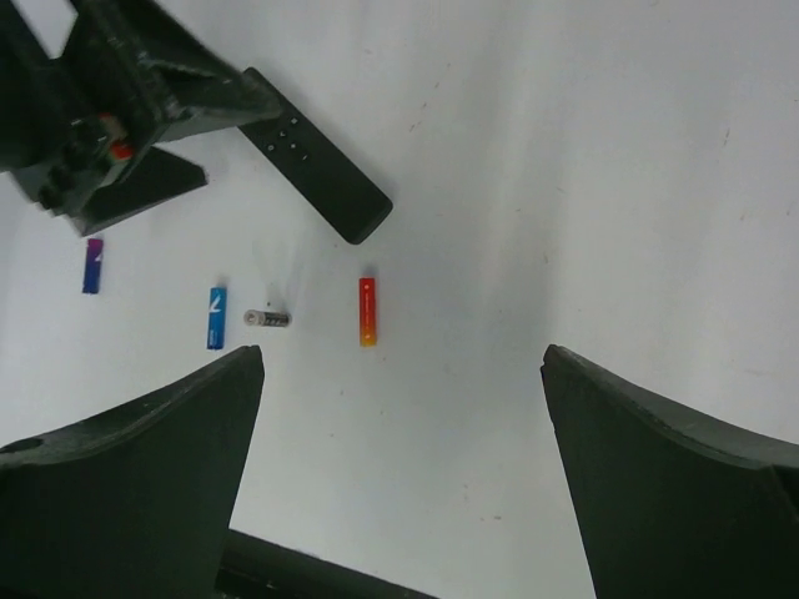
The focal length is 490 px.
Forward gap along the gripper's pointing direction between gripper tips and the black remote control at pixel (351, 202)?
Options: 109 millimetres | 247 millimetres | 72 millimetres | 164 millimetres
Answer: 164 millimetres
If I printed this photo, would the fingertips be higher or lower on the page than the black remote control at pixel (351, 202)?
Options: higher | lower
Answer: lower
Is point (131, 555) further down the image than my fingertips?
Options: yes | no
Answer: yes
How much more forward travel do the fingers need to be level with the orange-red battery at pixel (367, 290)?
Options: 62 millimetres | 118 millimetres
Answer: 118 millimetres
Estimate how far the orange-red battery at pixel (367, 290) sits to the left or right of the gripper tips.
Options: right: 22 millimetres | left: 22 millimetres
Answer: left: 22 millimetres
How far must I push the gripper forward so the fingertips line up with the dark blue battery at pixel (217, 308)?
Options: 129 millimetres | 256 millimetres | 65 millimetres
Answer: 129 millimetres
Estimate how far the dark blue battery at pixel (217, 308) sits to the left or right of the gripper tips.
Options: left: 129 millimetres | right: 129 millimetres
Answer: left: 129 millimetres
